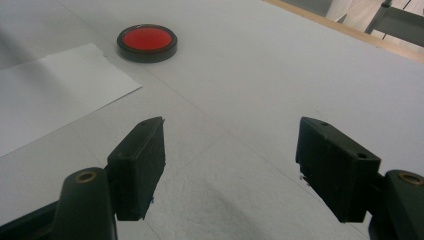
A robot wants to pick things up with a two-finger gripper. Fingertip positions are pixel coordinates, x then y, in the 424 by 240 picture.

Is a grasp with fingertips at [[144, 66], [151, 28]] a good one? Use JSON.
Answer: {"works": true}

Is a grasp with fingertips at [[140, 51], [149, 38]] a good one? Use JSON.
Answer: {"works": false, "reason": "too_narrow"}

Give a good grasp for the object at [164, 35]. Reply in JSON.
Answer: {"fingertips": [[108, 47], [185, 44]]}

